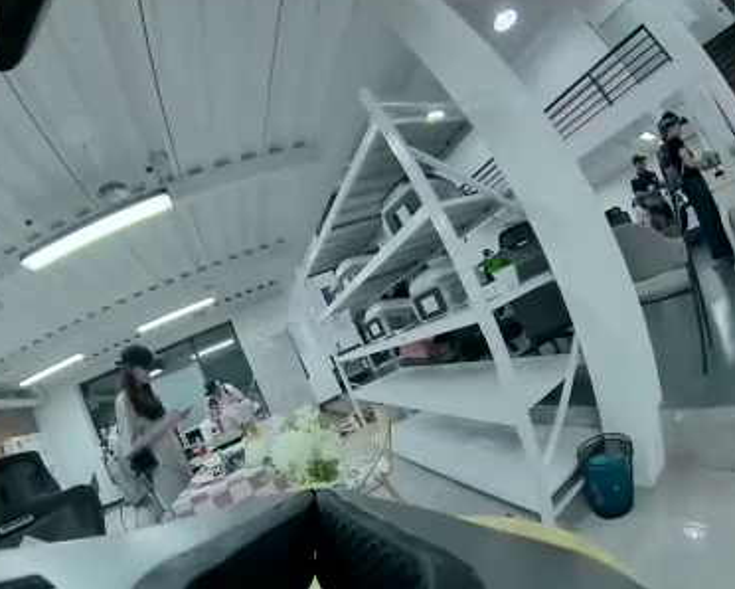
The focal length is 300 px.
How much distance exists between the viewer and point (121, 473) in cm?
100.8

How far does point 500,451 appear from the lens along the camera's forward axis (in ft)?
5.239

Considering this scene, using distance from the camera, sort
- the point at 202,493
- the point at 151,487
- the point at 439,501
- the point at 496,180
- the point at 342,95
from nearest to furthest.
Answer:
the point at 202,493
the point at 151,487
the point at 439,501
the point at 342,95
the point at 496,180

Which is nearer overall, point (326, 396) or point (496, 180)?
point (326, 396)

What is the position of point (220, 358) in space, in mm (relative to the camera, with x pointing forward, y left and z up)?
(4346, 2363, -993)

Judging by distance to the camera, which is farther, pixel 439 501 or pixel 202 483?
pixel 439 501

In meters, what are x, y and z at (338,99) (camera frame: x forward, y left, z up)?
(2.160, 0.179, 1.507)

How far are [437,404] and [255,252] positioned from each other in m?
3.509

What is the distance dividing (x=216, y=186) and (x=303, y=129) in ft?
2.906

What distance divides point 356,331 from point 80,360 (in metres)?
5.165

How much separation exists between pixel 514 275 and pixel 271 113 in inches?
79.91

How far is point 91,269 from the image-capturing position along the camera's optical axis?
2.339 meters

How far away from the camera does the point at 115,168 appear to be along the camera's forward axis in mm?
1645

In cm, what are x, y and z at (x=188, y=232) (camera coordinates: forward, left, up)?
(285.9, 187.3, 72.5)

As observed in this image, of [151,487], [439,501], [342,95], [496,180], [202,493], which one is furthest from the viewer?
[496,180]

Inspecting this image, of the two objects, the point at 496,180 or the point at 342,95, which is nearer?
the point at 342,95

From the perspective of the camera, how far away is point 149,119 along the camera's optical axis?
1514 mm

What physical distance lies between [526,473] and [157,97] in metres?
2.958

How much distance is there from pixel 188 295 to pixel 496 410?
425.5 cm

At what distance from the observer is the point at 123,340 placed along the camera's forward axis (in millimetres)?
3744

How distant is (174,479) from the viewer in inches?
43.89

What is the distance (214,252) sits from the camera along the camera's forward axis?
3.534 meters

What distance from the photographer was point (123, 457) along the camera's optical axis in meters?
1.023
